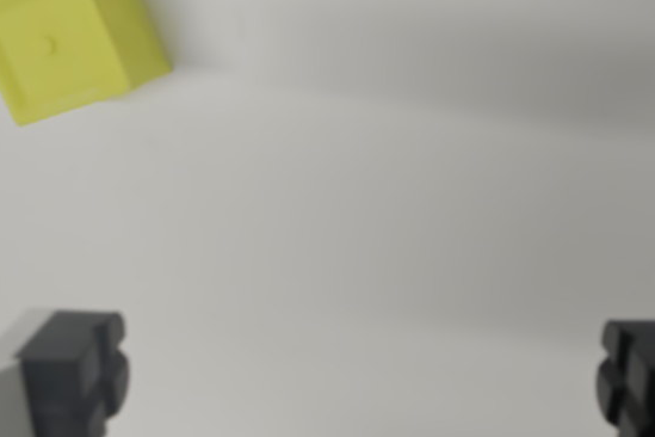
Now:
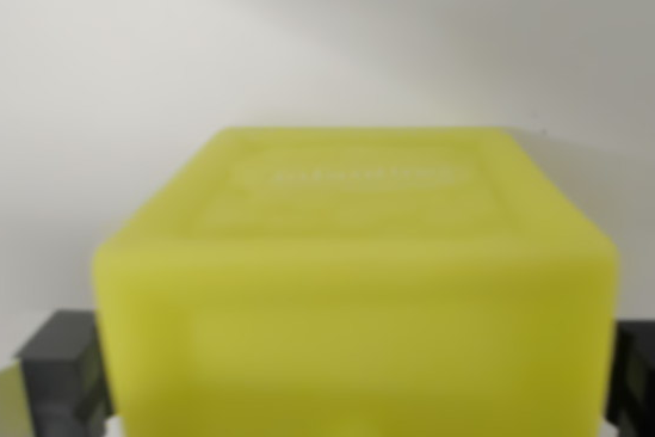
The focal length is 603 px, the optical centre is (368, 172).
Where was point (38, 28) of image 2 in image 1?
out of view
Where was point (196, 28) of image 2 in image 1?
out of view
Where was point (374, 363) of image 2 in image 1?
[30, 17]
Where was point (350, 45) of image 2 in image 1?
out of view
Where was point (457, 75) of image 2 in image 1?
out of view
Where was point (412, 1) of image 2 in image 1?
out of view
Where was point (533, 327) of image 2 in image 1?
out of view
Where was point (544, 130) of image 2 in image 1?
out of view
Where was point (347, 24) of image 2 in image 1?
out of view
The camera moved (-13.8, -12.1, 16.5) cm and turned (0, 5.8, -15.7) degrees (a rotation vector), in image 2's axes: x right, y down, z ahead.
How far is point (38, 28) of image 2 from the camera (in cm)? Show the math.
In image 1: out of view, so can't triangulate
Depth ≈ 10.8 cm
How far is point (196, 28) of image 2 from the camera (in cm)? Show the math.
In image 1: out of view, so can't triangulate
Depth ≈ 10.7 cm
